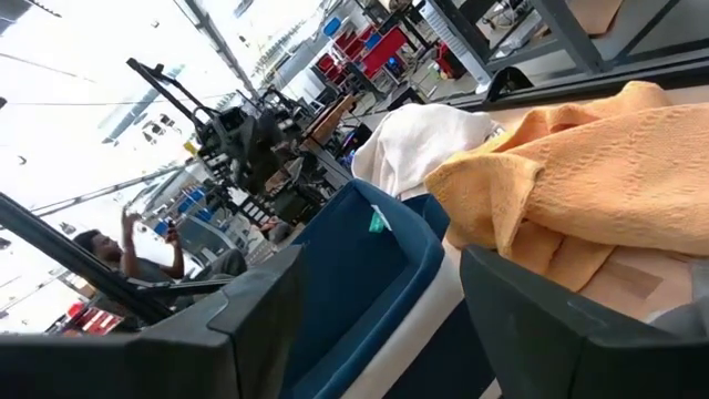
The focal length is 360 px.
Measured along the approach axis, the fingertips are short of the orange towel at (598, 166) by 16.3 cm.
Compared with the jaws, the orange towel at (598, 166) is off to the right.
